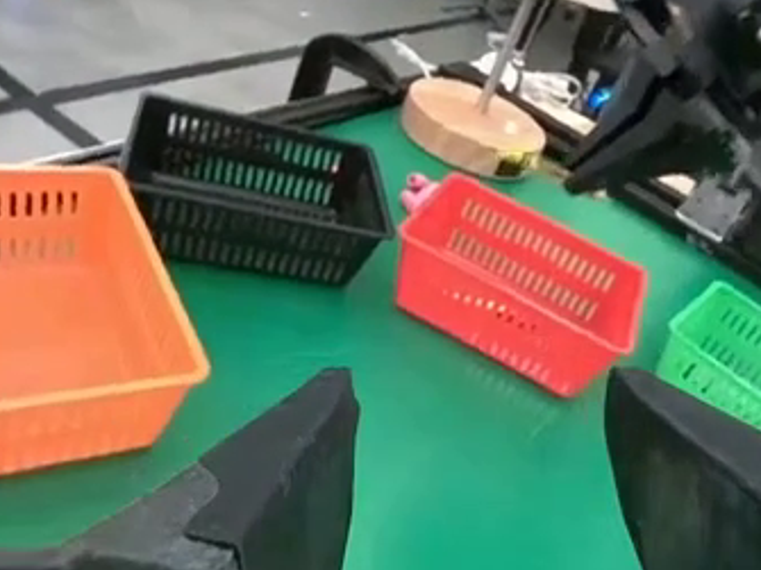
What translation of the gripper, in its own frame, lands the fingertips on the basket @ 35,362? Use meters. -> 0.183m left, 0.095m down, 0.205m forward
